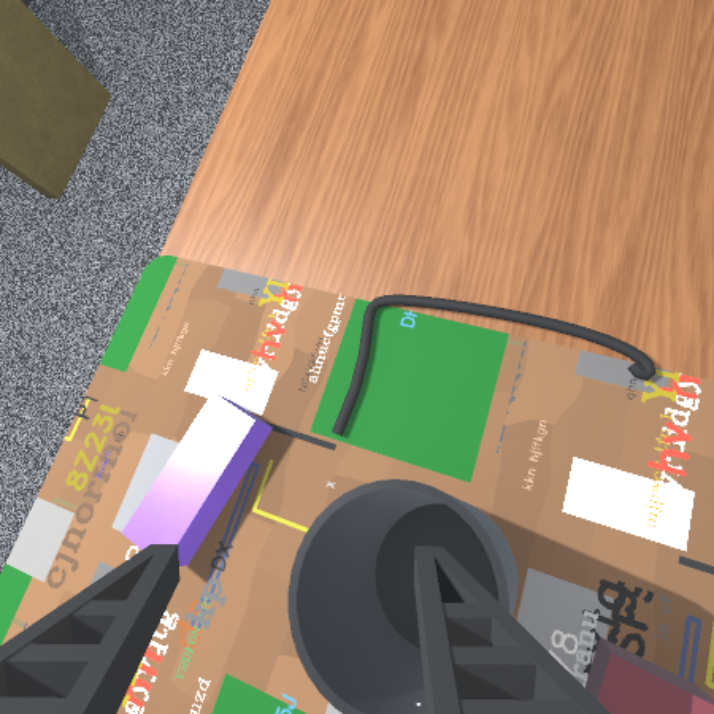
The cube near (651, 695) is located 21 cm from the end effector's fingertips.
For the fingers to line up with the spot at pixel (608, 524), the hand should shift 12 cm right.
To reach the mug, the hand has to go right.
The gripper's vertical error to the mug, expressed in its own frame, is 14 cm down.
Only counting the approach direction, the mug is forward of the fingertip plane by 18 cm.
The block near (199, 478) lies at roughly 31 cm from the camera.
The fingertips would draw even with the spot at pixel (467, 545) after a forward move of 18 cm.
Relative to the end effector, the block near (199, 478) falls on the left.
